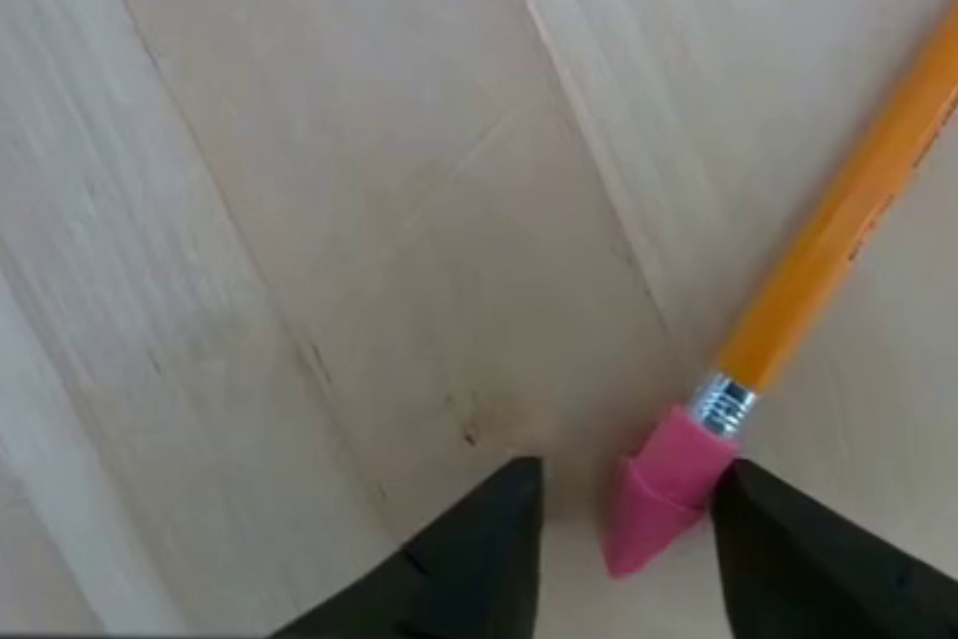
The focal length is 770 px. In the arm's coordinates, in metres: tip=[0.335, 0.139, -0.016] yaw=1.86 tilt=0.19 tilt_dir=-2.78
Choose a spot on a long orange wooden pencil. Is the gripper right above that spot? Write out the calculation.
Long orange wooden pencil: at (874, 178)
Going straight down, the gripper lands at: (631, 496)
Offset right in the picture ~ 0.027 m
Offset up in the picture ~ 0.043 m
Picture right, in the arm's axes = (cos(yaw), sin(yaw)) = (cos(1.86), sin(1.86)) = (-0.285, 0.958)
Picture up, in the arm's axes = (-sin(yaw), cos(yaw)) = (-0.958, -0.285)
Move = offset right * picture right + offset up * picture up = 0.027 * (-0.285, 0.958) + 0.043 * (-0.958, -0.285) = (-0.049, 0.014) m
Goal = tip + move = (0.335, 0.139) + (-0.049, 0.014) = (0.286, 0.153) m
Distance to move = sqrt((-0.049)**2 + 0.014**2) = 0.051 m
Lined up (within 0.02 m)? 0.051 >= 0.02, so no
